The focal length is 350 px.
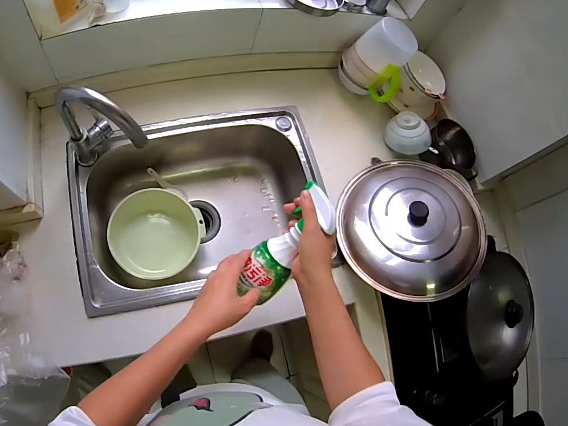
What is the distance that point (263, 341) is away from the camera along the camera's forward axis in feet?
4.301

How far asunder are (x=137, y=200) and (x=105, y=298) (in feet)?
1.318

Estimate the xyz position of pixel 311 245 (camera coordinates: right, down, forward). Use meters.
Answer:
(0.037, 0.043, 0.464)

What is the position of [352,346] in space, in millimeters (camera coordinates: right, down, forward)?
(93, 166, 420)

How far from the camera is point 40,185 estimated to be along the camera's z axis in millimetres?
592

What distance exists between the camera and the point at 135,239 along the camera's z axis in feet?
2.612

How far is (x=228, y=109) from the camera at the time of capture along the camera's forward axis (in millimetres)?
745

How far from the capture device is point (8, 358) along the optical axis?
0.341m

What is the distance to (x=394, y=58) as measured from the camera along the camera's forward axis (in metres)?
0.699

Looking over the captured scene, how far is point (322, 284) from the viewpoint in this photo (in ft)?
1.481

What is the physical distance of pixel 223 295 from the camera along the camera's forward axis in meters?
0.416

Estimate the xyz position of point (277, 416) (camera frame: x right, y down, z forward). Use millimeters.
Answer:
(1, 184, 281)

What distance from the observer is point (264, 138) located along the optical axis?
0.788 m
